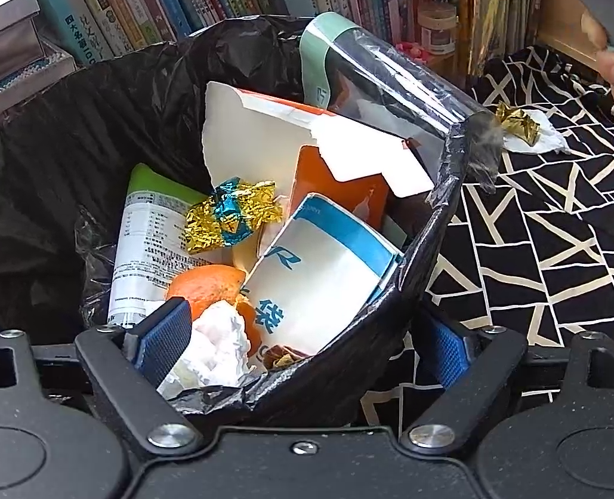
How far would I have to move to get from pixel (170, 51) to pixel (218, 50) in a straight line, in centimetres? 3.3 cm.
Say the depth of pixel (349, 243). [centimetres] 21.6 cm.
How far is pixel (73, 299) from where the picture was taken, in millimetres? 273 mm.
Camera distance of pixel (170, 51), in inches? 10.8 in.
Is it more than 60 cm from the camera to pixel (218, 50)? No.
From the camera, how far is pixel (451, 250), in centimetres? 42.6 cm.
